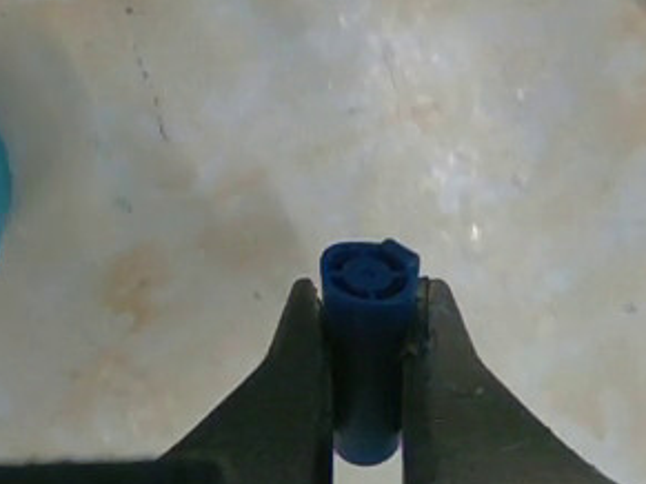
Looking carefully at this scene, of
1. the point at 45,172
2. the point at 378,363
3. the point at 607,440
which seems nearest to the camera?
the point at 378,363

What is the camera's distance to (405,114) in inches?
7.10

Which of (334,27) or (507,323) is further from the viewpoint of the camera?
(507,323)

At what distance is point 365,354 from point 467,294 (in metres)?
0.08

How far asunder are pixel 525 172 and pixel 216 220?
6.2cm

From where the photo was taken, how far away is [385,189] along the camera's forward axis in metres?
0.18

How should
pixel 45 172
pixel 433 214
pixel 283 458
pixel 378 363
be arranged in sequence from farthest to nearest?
pixel 433 214 > pixel 45 172 > pixel 378 363 > pixel 283 458

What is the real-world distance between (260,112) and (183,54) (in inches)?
0.68

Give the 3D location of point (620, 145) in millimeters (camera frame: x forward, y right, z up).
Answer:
(194, 62, 20)

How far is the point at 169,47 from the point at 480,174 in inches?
2.55

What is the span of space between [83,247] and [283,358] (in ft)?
0.23

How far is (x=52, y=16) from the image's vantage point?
0.525ft

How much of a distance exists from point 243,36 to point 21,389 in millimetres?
74

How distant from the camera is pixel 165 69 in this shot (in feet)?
0.55

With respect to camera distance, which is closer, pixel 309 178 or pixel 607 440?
pixel 309 178

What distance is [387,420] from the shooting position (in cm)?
12.8

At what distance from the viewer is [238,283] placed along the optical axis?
18.1 centimetres

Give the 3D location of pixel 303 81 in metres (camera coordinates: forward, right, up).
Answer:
(0.174, -0.003, 0.029)

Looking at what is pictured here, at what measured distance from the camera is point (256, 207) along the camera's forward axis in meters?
0.18

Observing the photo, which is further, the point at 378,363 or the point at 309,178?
the point at 309,178

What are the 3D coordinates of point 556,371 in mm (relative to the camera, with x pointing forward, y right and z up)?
(205, 50, -27)

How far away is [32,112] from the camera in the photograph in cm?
16.3

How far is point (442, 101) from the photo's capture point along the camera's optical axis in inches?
7.15
